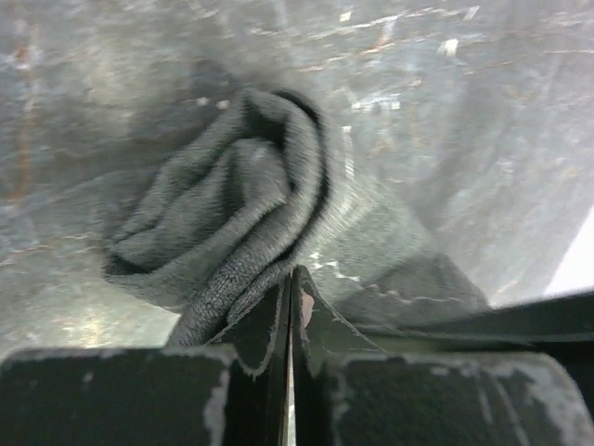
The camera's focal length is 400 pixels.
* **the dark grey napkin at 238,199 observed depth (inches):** 5
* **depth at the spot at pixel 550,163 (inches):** 15
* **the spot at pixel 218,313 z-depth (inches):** 5
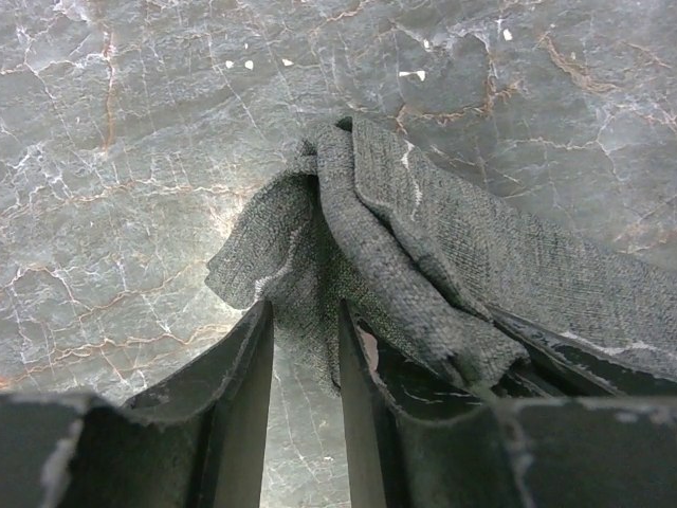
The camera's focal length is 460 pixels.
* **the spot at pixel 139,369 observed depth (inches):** 7
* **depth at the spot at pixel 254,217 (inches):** 6
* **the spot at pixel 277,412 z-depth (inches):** 7
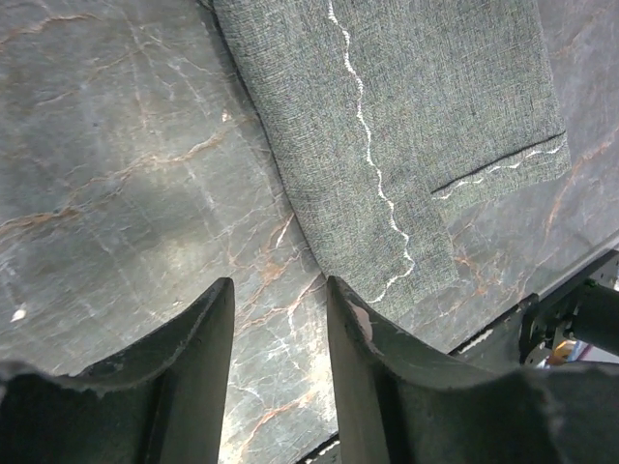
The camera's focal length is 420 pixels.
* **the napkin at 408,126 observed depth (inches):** 9
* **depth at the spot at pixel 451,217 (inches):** 11
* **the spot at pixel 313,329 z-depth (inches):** 9
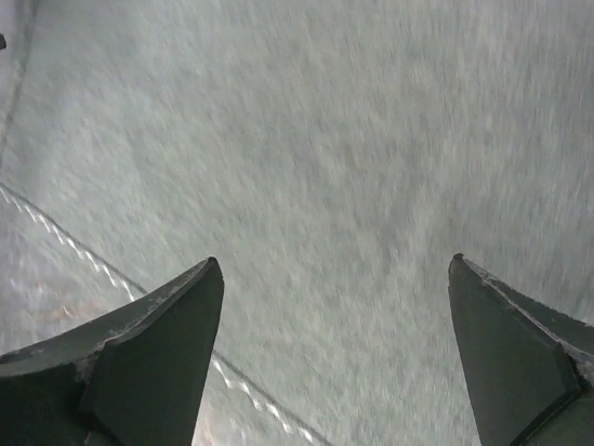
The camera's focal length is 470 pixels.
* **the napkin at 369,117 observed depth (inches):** 9
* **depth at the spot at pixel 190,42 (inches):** 12
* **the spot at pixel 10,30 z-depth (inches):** 17
